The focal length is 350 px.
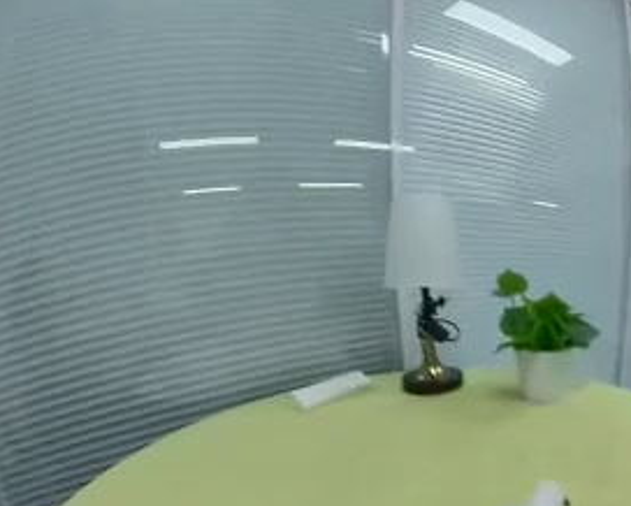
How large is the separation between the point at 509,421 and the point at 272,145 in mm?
753

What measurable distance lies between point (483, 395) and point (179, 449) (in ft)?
1.80

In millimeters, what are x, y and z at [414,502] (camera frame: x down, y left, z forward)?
(249, -81, 289)

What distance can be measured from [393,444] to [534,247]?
2.877 feet

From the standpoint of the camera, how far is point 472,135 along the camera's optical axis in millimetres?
969

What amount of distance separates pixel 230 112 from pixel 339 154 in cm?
25.6

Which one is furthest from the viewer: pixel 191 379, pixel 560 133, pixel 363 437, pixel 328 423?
pixel 560 133

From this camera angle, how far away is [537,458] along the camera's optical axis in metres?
0.30

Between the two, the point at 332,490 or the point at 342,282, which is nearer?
the point at 332,490

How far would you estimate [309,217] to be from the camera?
87.3 centimetres

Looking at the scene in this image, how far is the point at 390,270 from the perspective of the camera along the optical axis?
2.179 ft

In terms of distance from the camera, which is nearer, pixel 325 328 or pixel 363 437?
pixel 363 437

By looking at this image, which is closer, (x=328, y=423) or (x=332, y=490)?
(x=332, y=490)

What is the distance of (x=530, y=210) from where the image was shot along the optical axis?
1.01 meters

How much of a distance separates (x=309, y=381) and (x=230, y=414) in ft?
0.71

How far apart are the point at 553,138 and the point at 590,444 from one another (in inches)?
42.49

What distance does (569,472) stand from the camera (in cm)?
25.6

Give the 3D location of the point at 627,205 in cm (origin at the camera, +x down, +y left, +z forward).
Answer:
(-31.5, -122.3, 113.0)

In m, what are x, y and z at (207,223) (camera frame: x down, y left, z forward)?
(-0.065, 0.227, 0.828)

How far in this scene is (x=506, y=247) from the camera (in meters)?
0.98

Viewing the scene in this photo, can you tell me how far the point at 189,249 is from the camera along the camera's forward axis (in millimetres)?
816

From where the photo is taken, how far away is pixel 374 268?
89.6cm

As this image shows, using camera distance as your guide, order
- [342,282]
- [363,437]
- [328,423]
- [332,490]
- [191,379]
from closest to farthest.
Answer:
[332,490]
[363,437]
[328,423]
[191,379]
[342,282]
